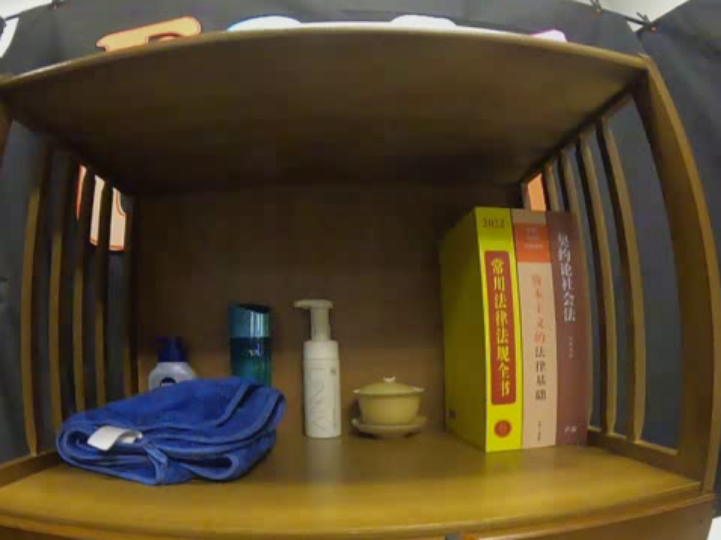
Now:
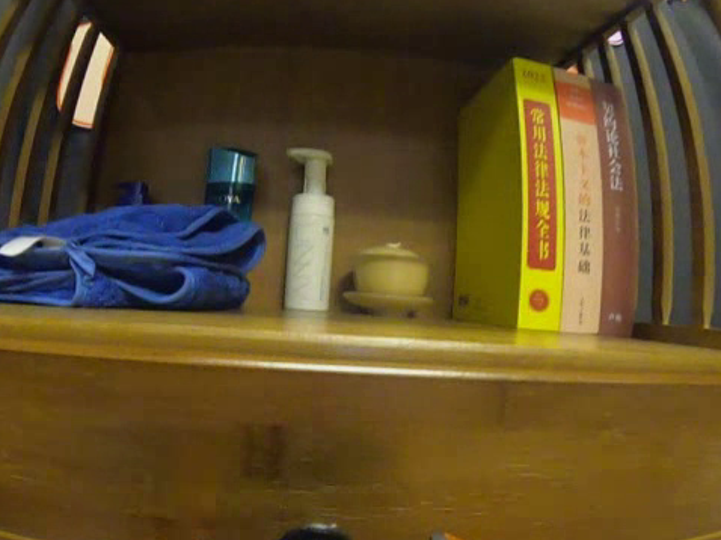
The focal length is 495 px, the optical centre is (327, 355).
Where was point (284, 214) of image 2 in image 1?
[298, 357]
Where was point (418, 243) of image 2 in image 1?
[410, 371]
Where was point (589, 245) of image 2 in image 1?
[544, 376]
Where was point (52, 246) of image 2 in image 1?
[129, 438]
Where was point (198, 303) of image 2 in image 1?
[245, 472]
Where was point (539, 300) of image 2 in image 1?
[503, 428]
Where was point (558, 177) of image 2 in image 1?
[516, 320]
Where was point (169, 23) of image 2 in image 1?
[173, 174]
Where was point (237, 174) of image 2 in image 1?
[255, 329]
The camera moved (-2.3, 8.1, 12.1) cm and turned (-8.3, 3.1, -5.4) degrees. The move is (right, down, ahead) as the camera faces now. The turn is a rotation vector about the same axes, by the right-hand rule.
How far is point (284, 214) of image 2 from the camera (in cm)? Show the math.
In image 1: (298, 357)
Lens distortion: too large to triangulate
Depth by eye ≈ 56.6 cm
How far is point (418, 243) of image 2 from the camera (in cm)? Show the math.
In image 1: (410, 371)
Lens distortion: too large to triangulate
Depth by eye ≈ 57.4 cm
